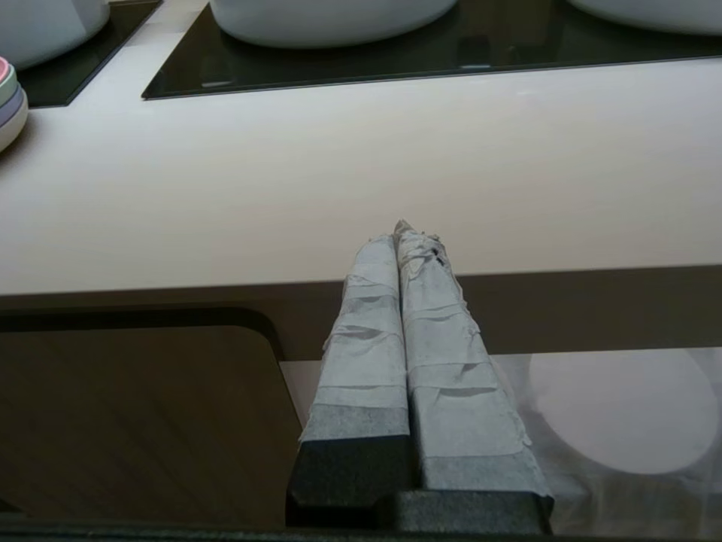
The estimated depth of the closed cabinet door seen at (77, 422) from the camera is 38.4 cm.
The range from the camera to the point at (535, 300) is 28.9 cm.
Measured from the camera, the point at (53, 476) is 46.1 cm away.
As for the point at (693, 129) and the point at (631, 259), the farther away is the point at (693, 129).
The point at (671, 229) has a depth from the camera of 29.4 cm.
The point at (565, 138) sits 37.4 cm from the camera.
Along the camera's viewing axis, the point at (125, 98) is 49.0 cm out.
